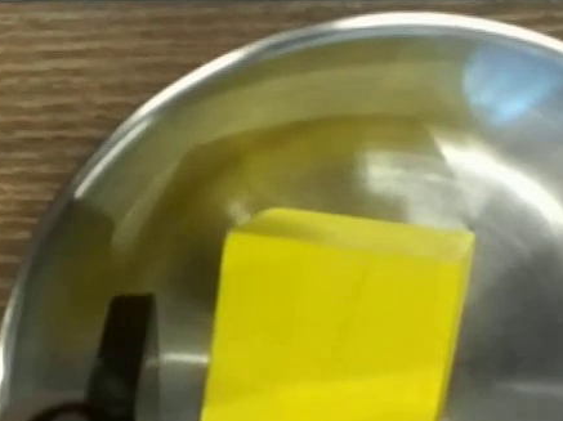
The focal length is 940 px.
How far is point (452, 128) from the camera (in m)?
0.175
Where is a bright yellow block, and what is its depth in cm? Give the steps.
Location: (343, 286)
Endpoints: (214, 331), (451, 363)
Size in the image = sqrt((451 - 214)^2 + (363 - 331)^2) = 239 px
Physical size: about 3.9 cm
Distance = focal length * physical size / size in the image = 940 * 3.9 / 239 = 15.3 cm
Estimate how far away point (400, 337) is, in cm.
15.5
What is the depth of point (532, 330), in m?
0.184
